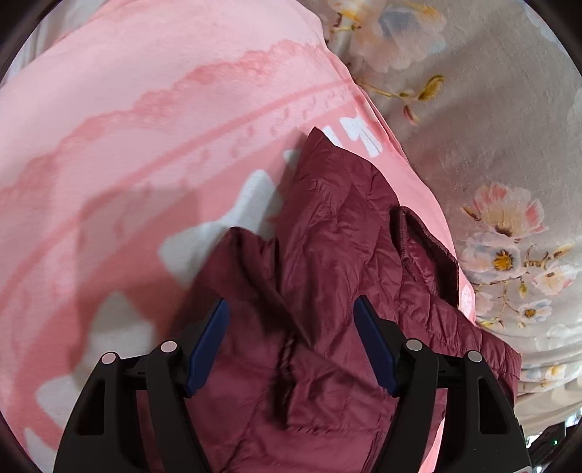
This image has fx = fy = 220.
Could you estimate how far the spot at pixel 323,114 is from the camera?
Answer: It's about 28.5 cm away.
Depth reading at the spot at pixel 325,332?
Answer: Around 14.0 cm.
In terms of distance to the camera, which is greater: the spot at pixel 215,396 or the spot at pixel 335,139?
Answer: The spot at pixel 335,139 is further away.
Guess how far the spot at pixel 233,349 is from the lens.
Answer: It's roughly 13.2 cm from the lens.
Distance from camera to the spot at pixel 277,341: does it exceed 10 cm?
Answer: yes
